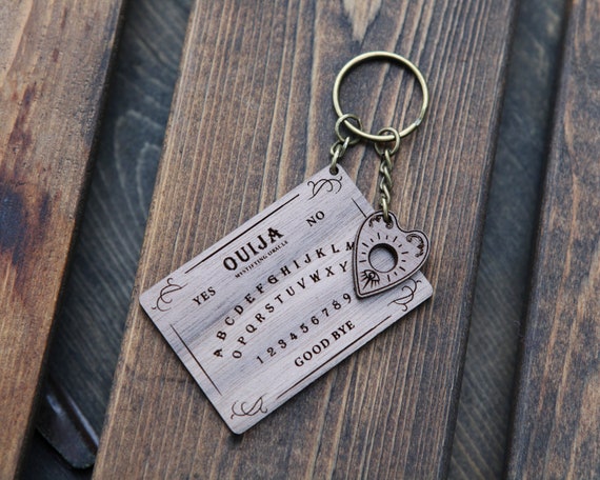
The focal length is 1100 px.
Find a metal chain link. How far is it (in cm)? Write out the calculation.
Position in the image: (386, 171)
Edge pixels: (385, 222), (388, 127)
Size in pixels = sqrt((388 - 385)**2 + (222 - 127)**2) = 95 px
True size ~ 2.5 cm
Depth = focal length * true size / size in pixels = 1100 * 2.5 / 95 = 28.9 cm
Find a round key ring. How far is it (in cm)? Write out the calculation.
Position in the image: (380, 57)
Edge pixels: (338, 75), (424, 114)
Size in pixels = sqrt((424 - 338)**2 + (114 - 75)**2) = 94 px
True size ~ 2.6 cm
Depth = focal length * true size / size in pixels = 1100 * 2.6 / 94 = 30.4 cm
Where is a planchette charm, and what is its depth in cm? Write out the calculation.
Position in the image: (385, 255)
Edge pixels: (356, 294), (412, 231)
Size in pixels = sqrt((412 - 356)**2 + (294 - 231)**2) = 84 px
True size ~ 2.2 cm
Depth = focal length * true size / size in pixels = 1100 * 2.2 / 84 = 28.8 cm
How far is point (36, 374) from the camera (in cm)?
28.6
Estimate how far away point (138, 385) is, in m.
0.284
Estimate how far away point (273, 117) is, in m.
0.298
